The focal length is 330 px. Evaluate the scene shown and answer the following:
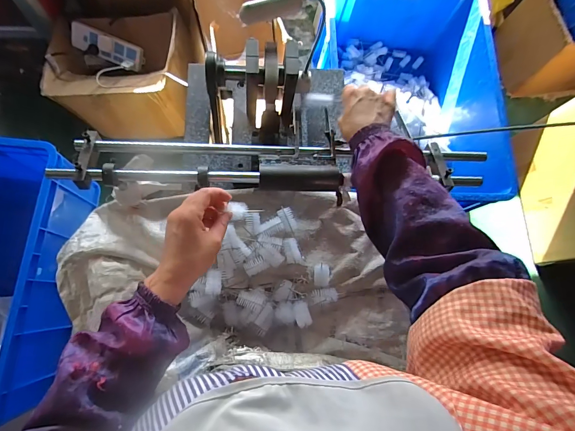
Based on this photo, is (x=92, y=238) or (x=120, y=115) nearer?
(x=92, y=238)

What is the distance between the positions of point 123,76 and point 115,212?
789mm

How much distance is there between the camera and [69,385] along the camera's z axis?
0.301m

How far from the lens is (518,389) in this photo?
0.237m

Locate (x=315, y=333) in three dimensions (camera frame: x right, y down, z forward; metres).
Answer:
(0.048, 0.213, 0.590)

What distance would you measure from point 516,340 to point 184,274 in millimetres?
309

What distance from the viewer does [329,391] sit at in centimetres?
24.9

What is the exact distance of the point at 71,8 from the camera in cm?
125.4

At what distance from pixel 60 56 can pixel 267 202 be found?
41.60 inches

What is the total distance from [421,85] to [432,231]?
82.9 centimetres

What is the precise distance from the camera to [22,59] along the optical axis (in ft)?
4.251

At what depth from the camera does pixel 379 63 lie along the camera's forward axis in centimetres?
105.6

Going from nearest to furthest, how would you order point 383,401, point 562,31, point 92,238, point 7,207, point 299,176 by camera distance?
point 383,401
point 299,176
point 92,238
point 7,207
point 562,31

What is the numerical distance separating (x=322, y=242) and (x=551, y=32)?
120.9cm

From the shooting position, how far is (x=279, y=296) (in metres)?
0.571

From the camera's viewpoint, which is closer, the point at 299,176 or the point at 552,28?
the point at 299,176

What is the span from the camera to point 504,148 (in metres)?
0.769

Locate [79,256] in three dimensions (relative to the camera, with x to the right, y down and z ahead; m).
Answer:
(-0.369, 0.073, 0.565)

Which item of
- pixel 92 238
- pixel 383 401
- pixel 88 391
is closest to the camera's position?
pixel 383 401

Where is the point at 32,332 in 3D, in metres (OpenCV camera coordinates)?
(-0.560, 0.257, 0.688)

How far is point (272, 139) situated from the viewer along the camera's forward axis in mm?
603

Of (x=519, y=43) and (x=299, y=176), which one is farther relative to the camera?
(x=519, y=43)

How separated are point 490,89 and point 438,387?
2.627 ft
